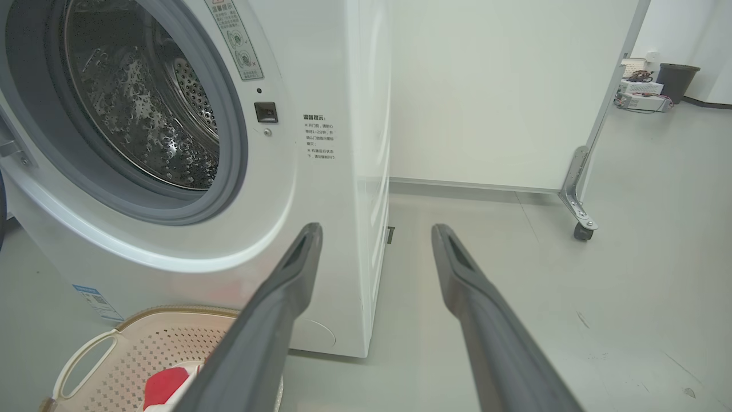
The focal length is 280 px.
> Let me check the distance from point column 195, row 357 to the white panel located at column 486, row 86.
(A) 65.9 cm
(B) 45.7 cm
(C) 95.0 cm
(C)
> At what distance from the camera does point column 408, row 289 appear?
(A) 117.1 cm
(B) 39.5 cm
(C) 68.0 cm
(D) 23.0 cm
(C)
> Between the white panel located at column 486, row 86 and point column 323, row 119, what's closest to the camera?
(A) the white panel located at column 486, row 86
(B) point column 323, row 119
(B)
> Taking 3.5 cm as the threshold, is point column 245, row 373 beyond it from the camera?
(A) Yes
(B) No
(A)
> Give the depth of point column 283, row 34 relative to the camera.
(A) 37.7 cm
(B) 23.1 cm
(B)
